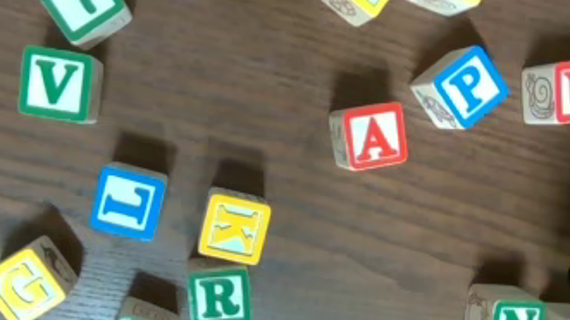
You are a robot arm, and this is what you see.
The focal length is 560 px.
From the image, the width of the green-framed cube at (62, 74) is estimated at 1.3 in.
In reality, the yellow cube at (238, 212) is 1.2 in wide.
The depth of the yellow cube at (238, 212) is 10.6 in.
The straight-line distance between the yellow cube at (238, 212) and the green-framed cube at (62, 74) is 4.0 in.
